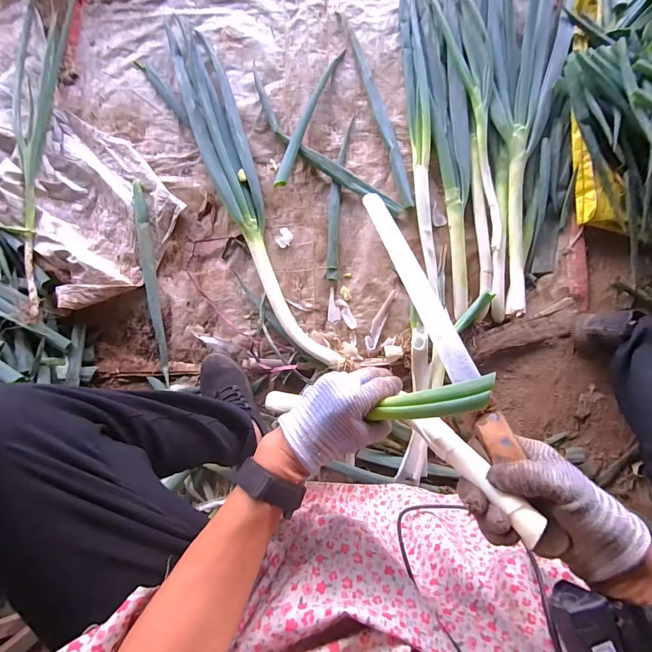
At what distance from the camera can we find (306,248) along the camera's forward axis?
2.441 ft

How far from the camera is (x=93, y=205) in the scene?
31.40 inches

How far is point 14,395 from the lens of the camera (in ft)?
0.970

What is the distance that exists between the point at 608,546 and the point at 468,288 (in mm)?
527

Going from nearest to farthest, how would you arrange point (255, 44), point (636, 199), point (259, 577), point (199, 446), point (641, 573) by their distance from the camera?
point (641, 573) < point (259, 577) < point (199, 446) < point (636, 199) < point (255, 44)

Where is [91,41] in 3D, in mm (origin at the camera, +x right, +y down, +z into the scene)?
(-572, -694, 856)

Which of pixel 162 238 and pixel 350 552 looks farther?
pixel 162 238

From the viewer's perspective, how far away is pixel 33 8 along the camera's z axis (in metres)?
0.880

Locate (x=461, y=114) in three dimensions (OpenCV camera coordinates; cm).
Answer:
(28.6, -44.5, 73.7)

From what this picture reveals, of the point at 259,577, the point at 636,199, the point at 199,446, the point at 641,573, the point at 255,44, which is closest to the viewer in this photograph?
the point at 641,573

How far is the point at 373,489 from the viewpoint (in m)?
0.557

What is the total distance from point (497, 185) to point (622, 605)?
700 millimetres

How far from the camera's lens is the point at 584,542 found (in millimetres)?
258

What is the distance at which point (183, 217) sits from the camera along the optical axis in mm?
769

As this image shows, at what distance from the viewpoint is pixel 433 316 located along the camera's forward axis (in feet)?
1.285

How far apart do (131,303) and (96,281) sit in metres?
0.076

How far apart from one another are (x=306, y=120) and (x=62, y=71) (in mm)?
618

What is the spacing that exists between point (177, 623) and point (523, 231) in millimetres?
810

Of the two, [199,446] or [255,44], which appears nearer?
[199,446]

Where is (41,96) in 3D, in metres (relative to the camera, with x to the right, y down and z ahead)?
(-0.659, -0.532, 0.813)

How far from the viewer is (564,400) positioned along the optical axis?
26.71 inches

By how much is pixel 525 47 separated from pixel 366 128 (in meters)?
0.358
